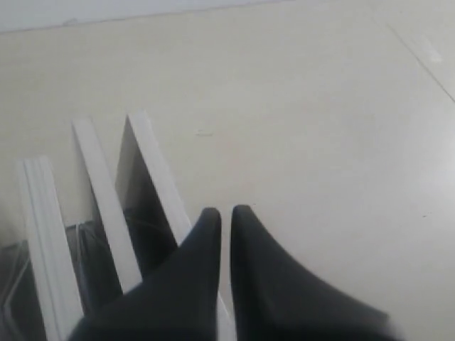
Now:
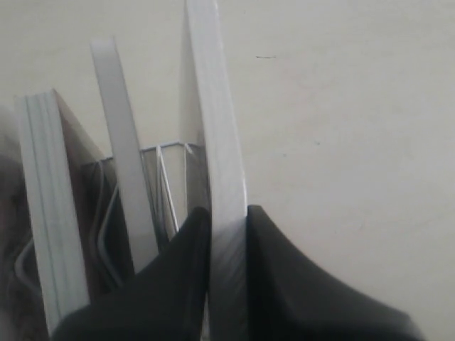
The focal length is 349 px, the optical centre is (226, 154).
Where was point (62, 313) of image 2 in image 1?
[62, 332]
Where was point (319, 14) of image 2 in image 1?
[247, 98]
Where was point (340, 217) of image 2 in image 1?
hidden
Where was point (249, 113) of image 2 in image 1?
[196, 179]
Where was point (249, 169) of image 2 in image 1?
hidden
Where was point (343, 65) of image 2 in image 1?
[270, 136]
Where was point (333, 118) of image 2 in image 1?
[267, 180]
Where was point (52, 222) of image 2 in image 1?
[51, 257]
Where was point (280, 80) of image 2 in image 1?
[220, 150]
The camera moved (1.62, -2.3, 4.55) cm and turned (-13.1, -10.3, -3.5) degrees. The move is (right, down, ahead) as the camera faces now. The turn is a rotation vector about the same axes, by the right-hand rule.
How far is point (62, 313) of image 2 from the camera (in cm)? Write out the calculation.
In image 1: (62, 332)
Lens distortion: small
Without the rotation = (62, 332) rotated by (13.1, 10.3, 3.5) degrees = (136, 226)
Disparity in y = 226 - 313 = -87 px
Pixels from centre = 226 - 154 = 72 px
Depth = (focal length · move down - pixels from centre · move ahead) / disparity = (349 · (-2.3) - 72 · 4.55) / (-87) = (-802.7 - 327.6) / (-87) = -1130.3 / (-87) = 13.0 cm
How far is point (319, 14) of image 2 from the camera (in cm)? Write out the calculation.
In image 1: (247, 98)
Lens distortion: small
Without the rotation = (247, 98) rotated by (13.1, 10.3, 3.5) degrees = (322, 12)
Disparity in x = 322 - 319 = 3 px, too small to triangulate
Depth ≈ 42.8 cm
